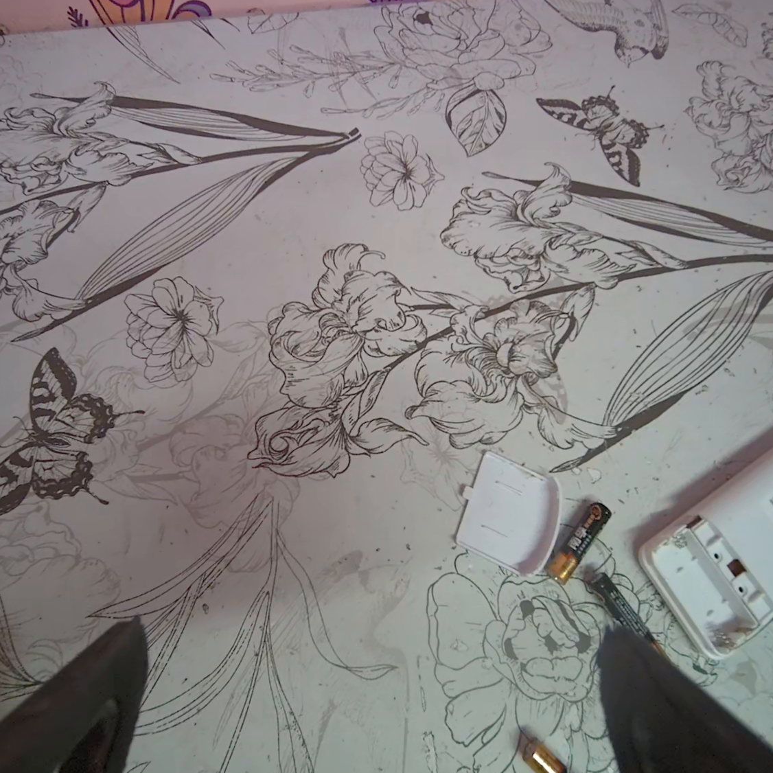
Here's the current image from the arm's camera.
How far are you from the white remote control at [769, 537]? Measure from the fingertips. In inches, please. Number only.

9.2

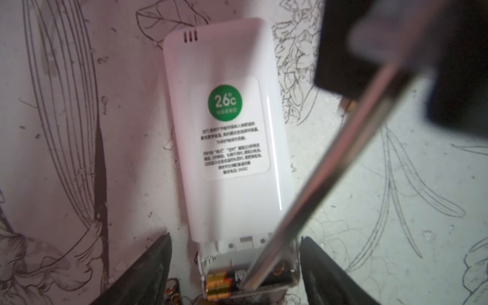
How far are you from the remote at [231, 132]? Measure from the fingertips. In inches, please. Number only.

2.3

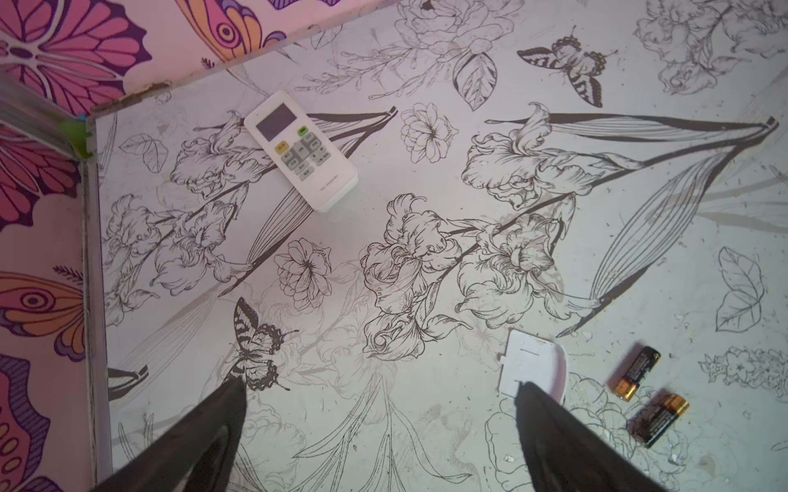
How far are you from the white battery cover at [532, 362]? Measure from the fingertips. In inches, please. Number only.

7.1

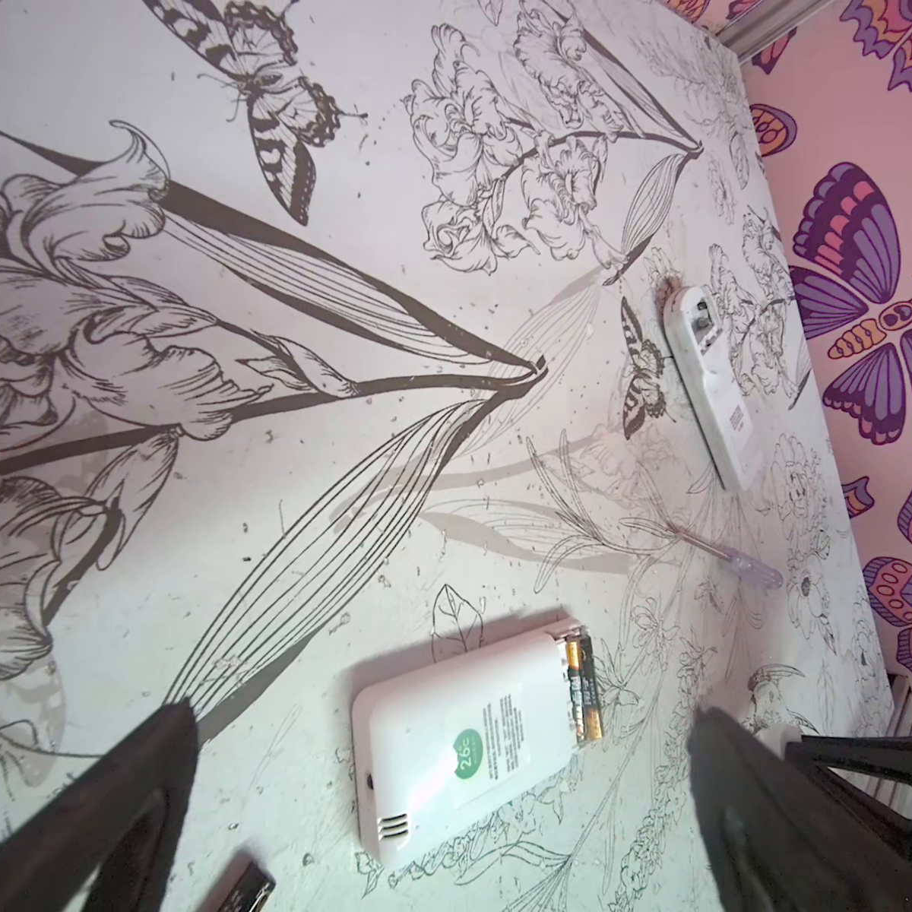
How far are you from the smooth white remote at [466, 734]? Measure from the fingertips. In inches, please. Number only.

4.4

